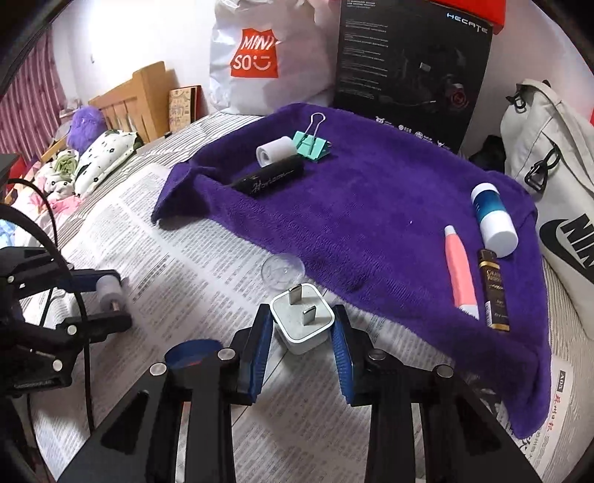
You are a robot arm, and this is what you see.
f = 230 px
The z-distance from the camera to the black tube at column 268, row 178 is 0.189 m.
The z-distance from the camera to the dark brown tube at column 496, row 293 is 0.125 m.
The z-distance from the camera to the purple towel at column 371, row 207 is 0.187 m.
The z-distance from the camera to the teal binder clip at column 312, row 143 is 0.224 m.
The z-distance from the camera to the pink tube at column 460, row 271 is 0.136 m.
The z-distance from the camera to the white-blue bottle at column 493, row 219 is 0.146 m.
